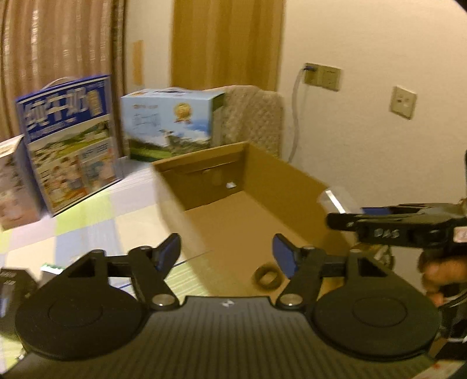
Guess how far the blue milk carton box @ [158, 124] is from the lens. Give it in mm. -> 549mm, roughly.
